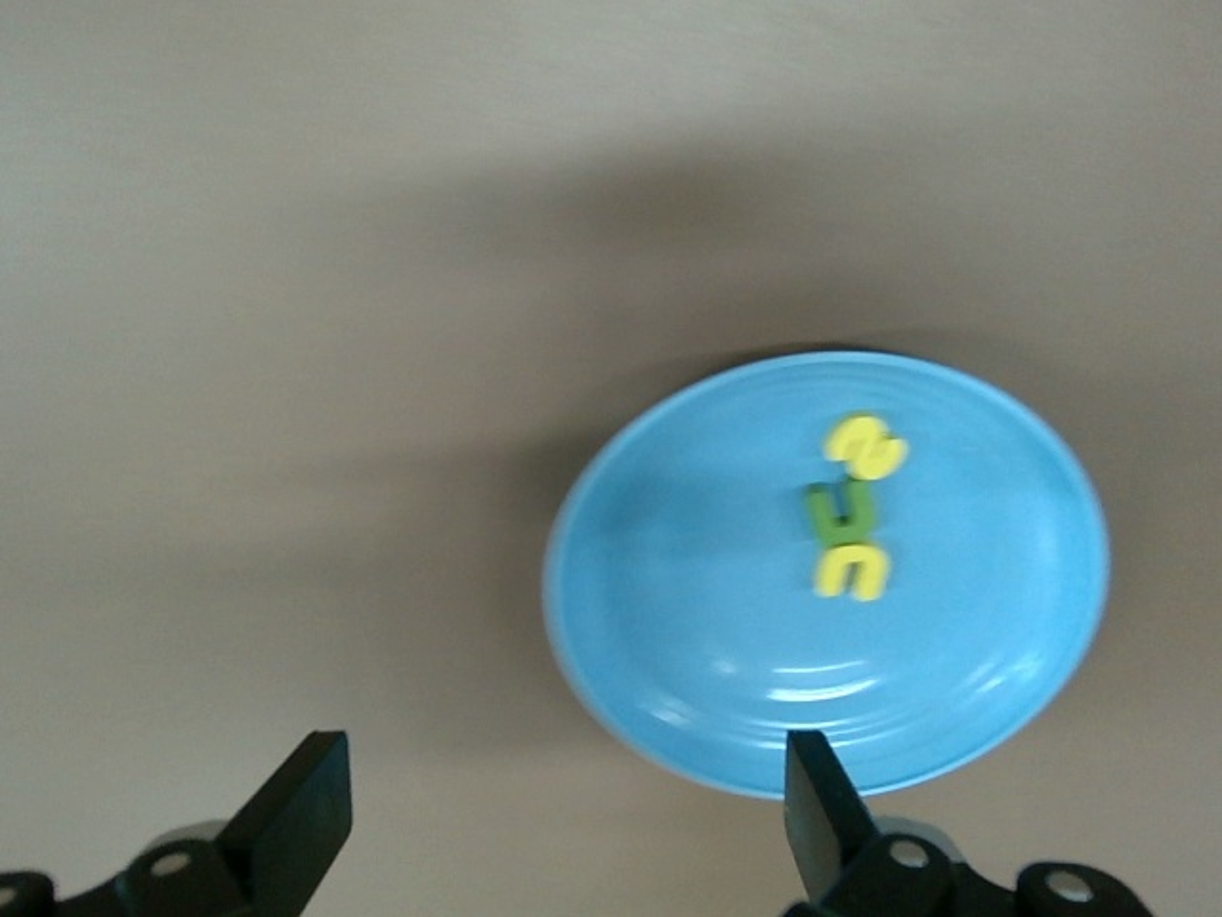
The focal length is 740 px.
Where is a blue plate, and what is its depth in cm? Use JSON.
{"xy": [707, 648], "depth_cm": 29.9}
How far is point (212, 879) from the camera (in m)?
0.100
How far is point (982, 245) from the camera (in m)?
0.231
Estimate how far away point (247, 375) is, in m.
0.266
